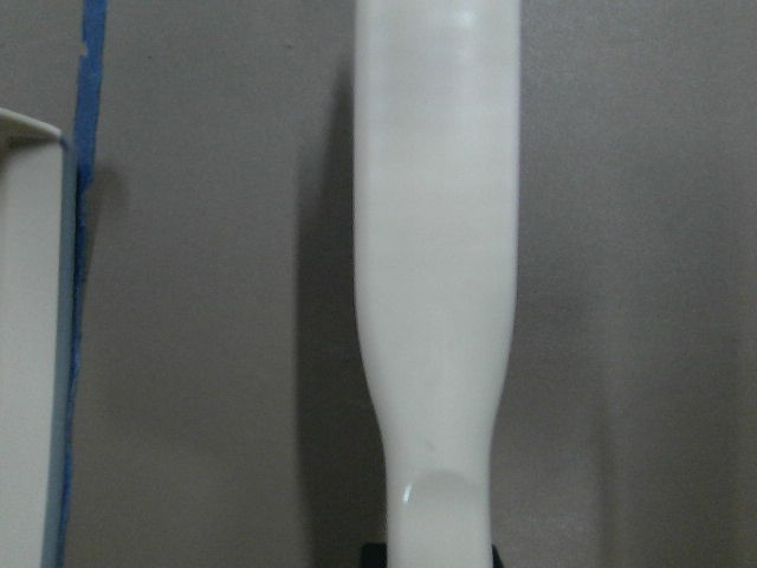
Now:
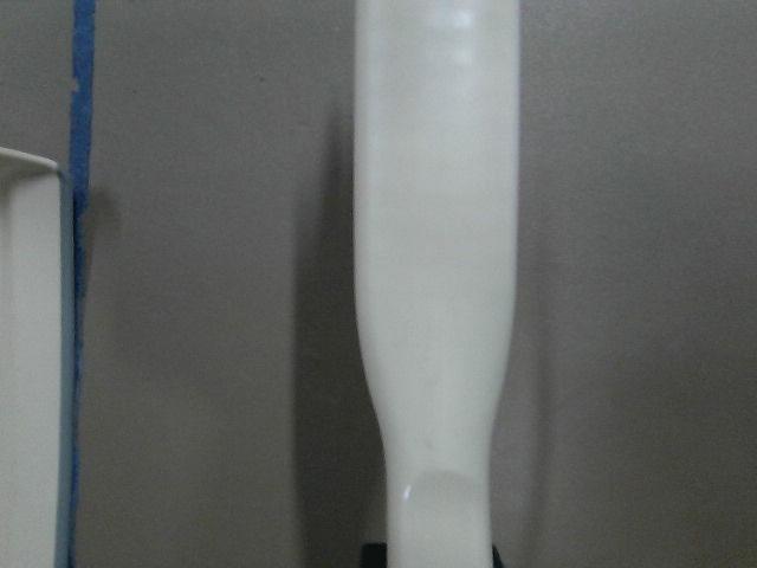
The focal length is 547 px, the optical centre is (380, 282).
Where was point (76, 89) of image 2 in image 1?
[85, 53]
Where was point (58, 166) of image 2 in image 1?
[61, 134]
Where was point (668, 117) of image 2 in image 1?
[736, 98]
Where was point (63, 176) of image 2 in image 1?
[66, 146]
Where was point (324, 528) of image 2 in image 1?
[347, 550]
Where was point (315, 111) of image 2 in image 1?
[347, 83]
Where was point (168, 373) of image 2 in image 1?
[175, 369]
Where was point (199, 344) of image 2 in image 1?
[211, 337]
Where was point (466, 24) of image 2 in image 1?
moved
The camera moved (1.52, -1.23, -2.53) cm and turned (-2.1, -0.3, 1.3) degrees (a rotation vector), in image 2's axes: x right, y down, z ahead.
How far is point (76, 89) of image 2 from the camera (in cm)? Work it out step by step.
Match in image 1: (85, 53)
Lens distortion: small
Without the rotation = (85, 53) rotated by (2.1, 0.3, -1.3) degrees = (79, 37)
Shift in y = 37 - 89 = -52 px
Pixels from centre = 37 - 282 = -245 px
Depth = (focal length * move down - pixels from centre * move ahead) / shift = (547 * (-1.23) - (-245) * (-2.53)) / (-52) = (-672.81 - 619.85) / (-52) = -1292.66 / (-52) = 24.9 cm
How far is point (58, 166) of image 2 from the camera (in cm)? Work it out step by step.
Match in image 1: (61, 134)
Lens distortion: small
Without the rotation = (61, 134) rotated by (2.1, 0.3, -1.3) degrees = (58, 120)
Shift in y = 120 - 166 = -46 px
Pixels from centre = 120 - 282 = -162 px
Depth = (focal length * move down - pixels from centre * move ahead) / shift = (547 * (-1.23) - (-162) * (-2.53)) / (-46) = (-672.81 - 409.86) / (-46) = -1082.67 / (-46) = 23.5 cm
